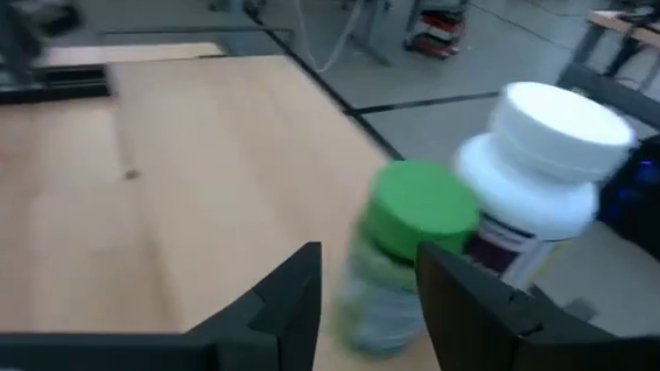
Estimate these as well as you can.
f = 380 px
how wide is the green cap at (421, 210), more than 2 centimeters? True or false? true
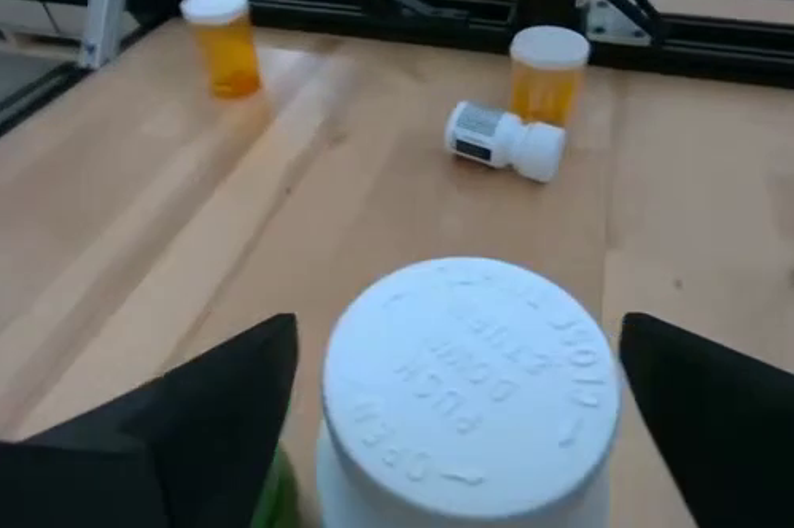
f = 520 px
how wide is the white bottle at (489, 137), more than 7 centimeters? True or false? false
